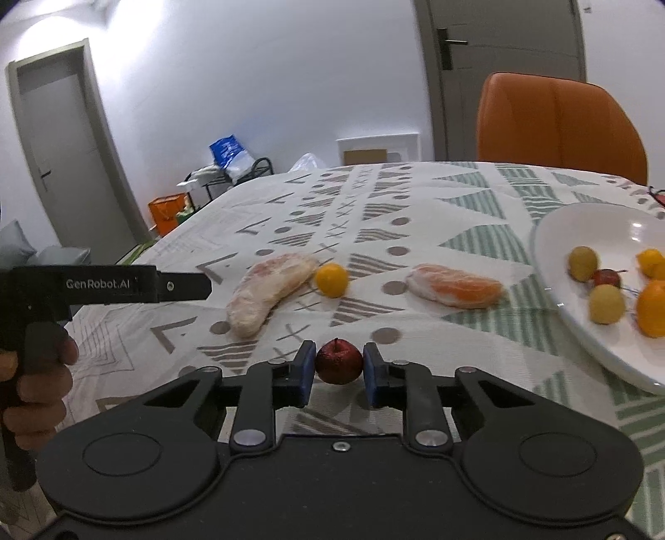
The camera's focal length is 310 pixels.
**Question:** how far between point <290, 157> and point <133, 62>
In m, please.
**Answer:** About 1.63 m apart.

**Question:** how far between point <404, 19> and point <499, 169>
In m, please.
**Answer:** About 1.35 m apart.

**Question:** how far between point <93, 254> and point <503, 185>
In m, please.
**Answer:** About 2.75 m apart.

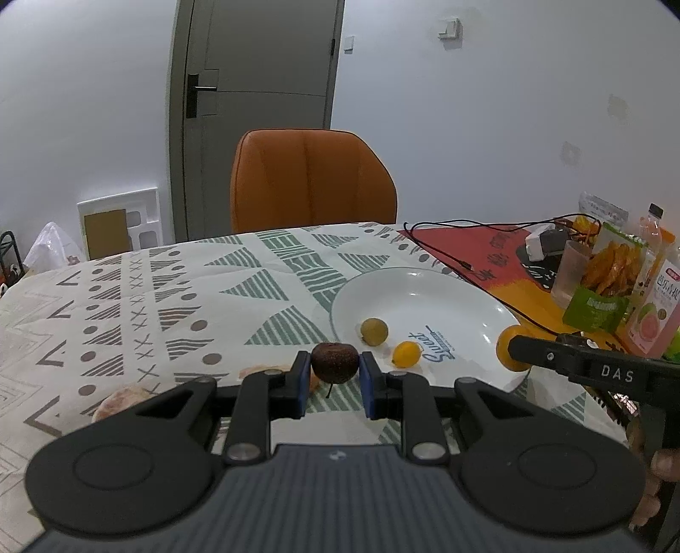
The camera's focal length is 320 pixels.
**Question:** how far between point <306, 194> and point <447, 78>
In m, please.
**Answer:** About 0.69 m apart.

**Question:** how far between point <486, 422> and point <417, 217>
In m, please.
**Answer:** About 1.22 m apart.

**Question:** how far between point <250, 350> and point <352, 161>
In m, please.
**Answer:** About 0.68 m apart.

